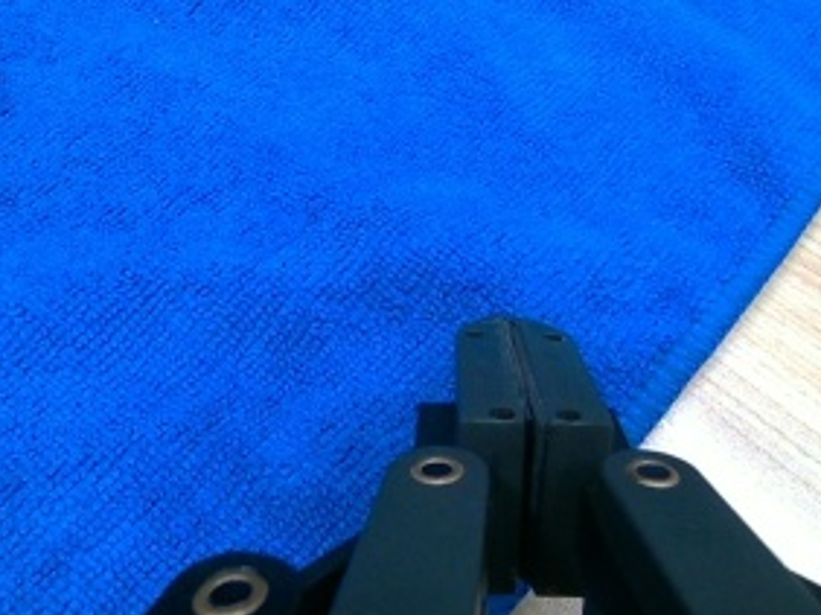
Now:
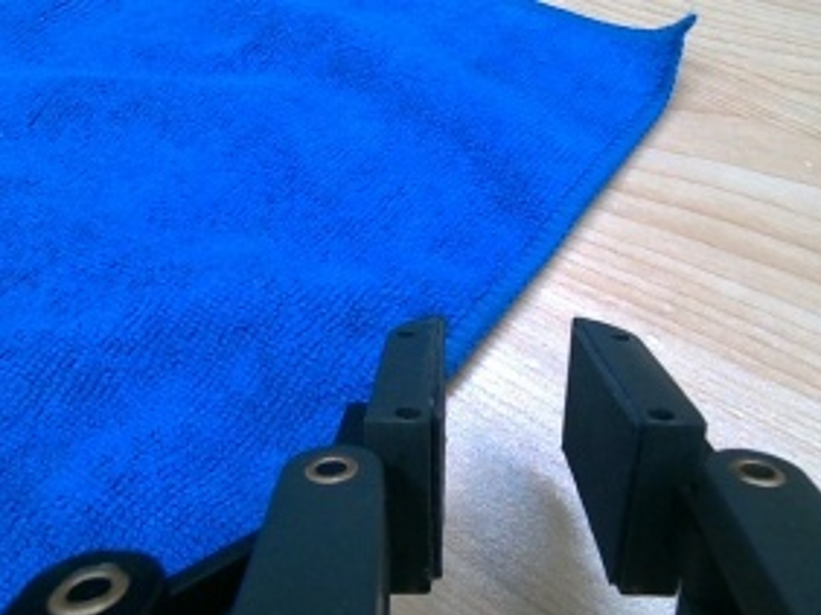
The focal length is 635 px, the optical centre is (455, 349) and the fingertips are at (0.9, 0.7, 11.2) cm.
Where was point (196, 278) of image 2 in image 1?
[416, 224]
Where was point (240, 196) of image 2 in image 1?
[438, 127]
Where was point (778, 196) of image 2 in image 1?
out of view
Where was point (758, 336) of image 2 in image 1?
out of view
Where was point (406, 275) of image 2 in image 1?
[645, 244]
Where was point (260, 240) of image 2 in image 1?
[469, 183]
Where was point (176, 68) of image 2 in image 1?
out of view
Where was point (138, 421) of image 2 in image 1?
[353, 382]
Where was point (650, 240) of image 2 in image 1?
out of view
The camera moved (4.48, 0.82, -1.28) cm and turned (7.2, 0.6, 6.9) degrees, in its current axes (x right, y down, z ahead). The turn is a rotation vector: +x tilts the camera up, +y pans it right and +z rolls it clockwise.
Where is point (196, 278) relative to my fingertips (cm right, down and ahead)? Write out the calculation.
Match in image 1: (416, 224)
Lens distortion: small
Corrected for the turn = (416, 224) rotated by (-7.2, -0.6, -6.9) degrees = (400, 311)
Parallax in x = 400 − 196 = 204 px
Pixels from centre = 400 − 455 = -55 px
Depth = (focal length × move right − pixels from centre × move ahead) / parallax = (635 × 4.48 − (-55) × (-1.28)) / 204 = (2844.8 − 70.4) / 204 = 2774.4 / 204 = 13.6 cm
Right of the camera = (x − centre x) × depth / focal length = (196 − 455) × 13.6 / 635 = -5.5 cm
Down from the camera = (y − centre y) × depth / focal length = (278 − 349) × 13.6 / 635 = -1.5 cm
Offset = (right, down, depth) − fingertips = (-5.5, -1.5, 13.6) − (0.9, 0.7, 11.2) = (-6.4, -2.2, 2.4) cm
Between the fingers? no
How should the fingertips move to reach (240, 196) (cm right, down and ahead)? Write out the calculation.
Match in image 1: (438, 127)
Lens distortion: small
Corrected for the turn = (438, 127) rotated by (-7.2, -0.6, -6.9) degrees = (411, 217)
Parallax in x = 411 − 240 = 171 px
Pixels from centre = 411 − 455 = -44 px
Depth = (focal length × move right − pixels from centre × move ahead) / parallax = (635 × 4.48 − (-44) × (-1.28)) / 171 = (2844.8 − 56.32) / 171 = 2788.48 / 171 = 16.3 cm
Right of the camera = (x − centre x) × depth / focal length = (240 − 455) × 16.3 / 635 = -5.5 cm
Down from the camera = (y − centre y) × depth / focal length = (196 − 349) × 16.3 / 635 = -3.9 cm
Offset = (right, down, depth) − fingertips = (-5.5, -3.9, 16.3) − (0.9, 0.7, 11.2) = (-6.4, -4.6, 5.1) cm
Between the fingers? no
